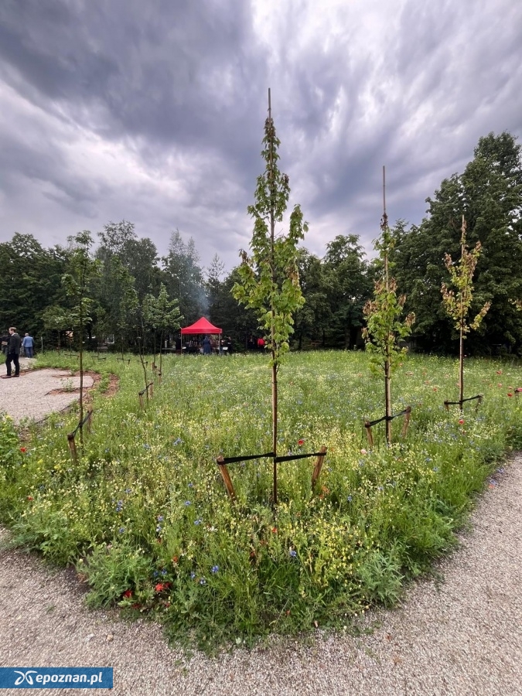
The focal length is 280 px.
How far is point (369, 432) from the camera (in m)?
3.824
